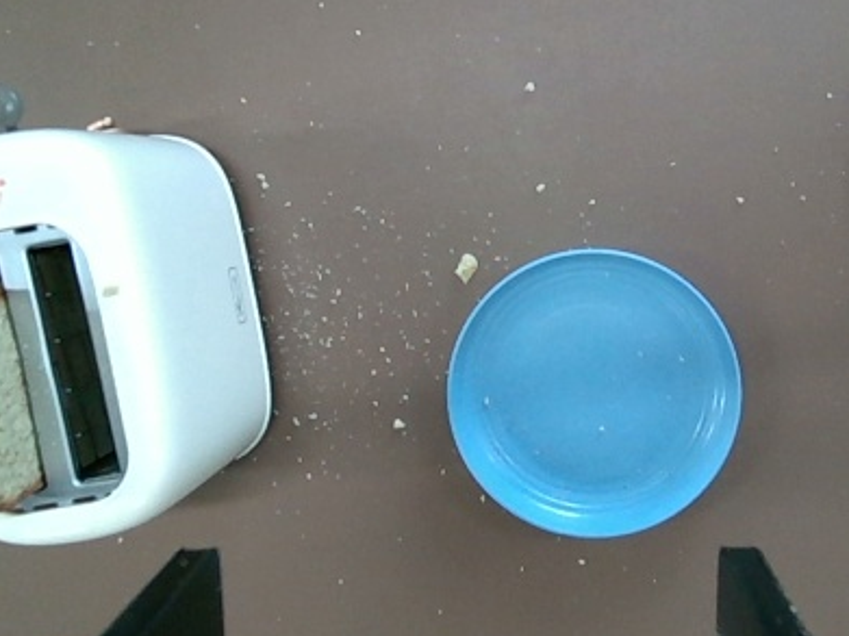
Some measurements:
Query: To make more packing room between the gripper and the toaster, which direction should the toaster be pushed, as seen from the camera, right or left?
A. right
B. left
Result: B
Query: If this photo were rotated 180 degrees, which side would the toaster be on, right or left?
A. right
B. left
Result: A
